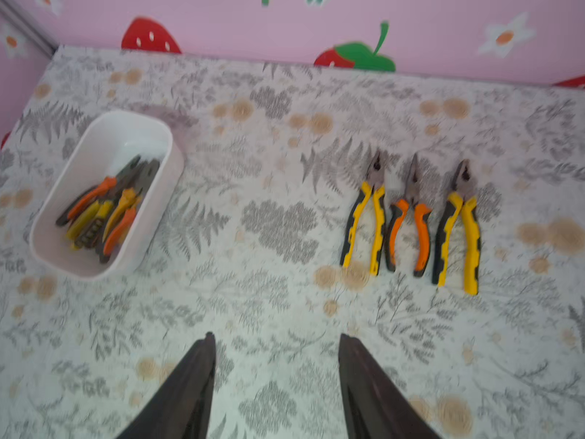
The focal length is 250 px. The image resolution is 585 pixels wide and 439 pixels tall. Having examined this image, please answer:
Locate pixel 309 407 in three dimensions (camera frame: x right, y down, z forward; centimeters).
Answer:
(2.0, 22.3, 32.1)

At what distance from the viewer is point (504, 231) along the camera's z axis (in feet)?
1.213

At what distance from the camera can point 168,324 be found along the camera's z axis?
352 millimetres

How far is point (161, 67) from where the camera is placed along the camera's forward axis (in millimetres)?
494

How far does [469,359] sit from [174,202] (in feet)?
1.526

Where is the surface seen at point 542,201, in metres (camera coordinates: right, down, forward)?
(0.354, -0.024, 0.380)

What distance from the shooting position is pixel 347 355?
0.089 m

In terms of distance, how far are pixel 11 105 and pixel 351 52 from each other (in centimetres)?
73.7

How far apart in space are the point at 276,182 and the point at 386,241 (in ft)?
0.603

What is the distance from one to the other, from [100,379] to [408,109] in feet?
2.001

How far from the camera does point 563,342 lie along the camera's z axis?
13.10 inches

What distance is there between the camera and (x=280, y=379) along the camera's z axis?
1.080ft

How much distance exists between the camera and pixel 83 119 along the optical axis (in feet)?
1.535

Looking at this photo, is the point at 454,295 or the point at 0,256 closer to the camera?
the point at 454,295

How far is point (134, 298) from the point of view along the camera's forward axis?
36.3cm

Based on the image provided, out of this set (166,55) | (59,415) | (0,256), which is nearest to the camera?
(59,415)

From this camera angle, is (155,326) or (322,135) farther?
(322,135)

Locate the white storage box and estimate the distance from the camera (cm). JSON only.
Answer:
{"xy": [110, 136], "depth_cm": 41.6}
